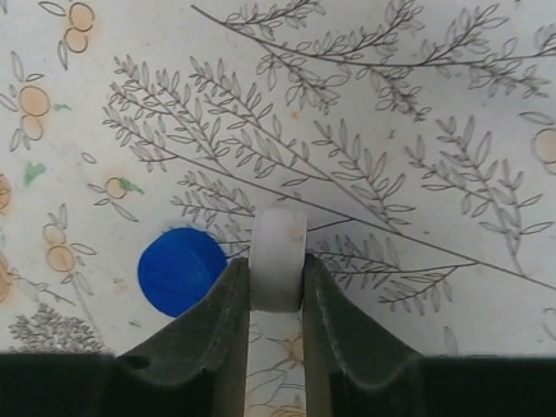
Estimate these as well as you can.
What distance is the spot at 225,286 from the camera at, in metres? Leave out the unit.
0.12
how far between the spot at 149,42 and the spot at 225,286
(in metres) Leave out the unit.
0.09
distance from camera to the spot at 123,286, in metres? Leave out the unit.
0.19
How far into the scene is the spot at 476,105, counting from the camera, in metres? Leave out the unit.
0.14
